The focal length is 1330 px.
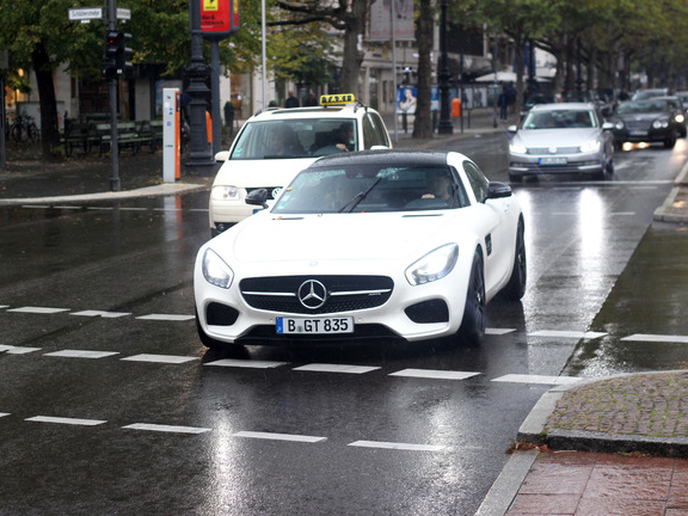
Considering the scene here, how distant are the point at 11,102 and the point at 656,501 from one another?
5507 centimetres

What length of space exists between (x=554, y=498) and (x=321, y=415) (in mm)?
2089

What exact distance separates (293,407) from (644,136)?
118ft

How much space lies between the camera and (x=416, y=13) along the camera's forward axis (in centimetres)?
5977

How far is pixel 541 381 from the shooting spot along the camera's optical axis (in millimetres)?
8318

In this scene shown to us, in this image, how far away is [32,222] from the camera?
20.7 m

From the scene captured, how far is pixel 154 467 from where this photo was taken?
641cm

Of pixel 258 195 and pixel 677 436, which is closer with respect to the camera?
pixel 677 436

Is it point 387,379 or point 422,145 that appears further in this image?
point 422,145

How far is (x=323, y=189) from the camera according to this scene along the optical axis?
10.7 meters

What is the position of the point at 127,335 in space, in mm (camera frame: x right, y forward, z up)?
(-1687, 10352, -600)

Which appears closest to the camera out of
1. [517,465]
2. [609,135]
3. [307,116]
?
[517,465]

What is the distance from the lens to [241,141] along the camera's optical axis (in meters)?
17.6

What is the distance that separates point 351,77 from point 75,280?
3267 cm

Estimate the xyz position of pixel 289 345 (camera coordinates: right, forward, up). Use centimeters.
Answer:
(-39, 946, -62)

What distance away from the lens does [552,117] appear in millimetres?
29318

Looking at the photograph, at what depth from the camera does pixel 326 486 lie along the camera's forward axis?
6015 millimetres

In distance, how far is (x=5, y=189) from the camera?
90.8 ft

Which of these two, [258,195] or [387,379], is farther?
[258,195]

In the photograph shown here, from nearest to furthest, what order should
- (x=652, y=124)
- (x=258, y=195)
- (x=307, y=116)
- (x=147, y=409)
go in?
(x=147, y=409) → (x=258, y=195) → (x=307, y=116) → (x=652, y=124)

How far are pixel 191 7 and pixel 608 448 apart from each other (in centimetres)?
2599

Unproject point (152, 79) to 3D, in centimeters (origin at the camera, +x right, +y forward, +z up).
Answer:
(-834, 5787, 777)

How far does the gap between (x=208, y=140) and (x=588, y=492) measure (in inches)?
1090
